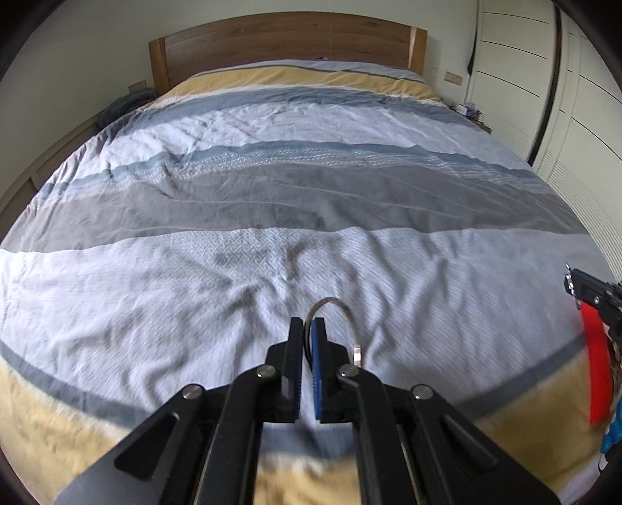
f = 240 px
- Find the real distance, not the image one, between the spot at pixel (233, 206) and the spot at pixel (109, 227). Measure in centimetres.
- approx. 19.4 centimetres
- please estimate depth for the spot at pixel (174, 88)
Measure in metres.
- approx. 0.875 metres
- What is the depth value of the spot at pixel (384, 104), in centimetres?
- approx. 68.3 centimetres
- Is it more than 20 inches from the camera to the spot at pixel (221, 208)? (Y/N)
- N
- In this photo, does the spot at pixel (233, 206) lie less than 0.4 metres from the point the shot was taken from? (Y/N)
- Y
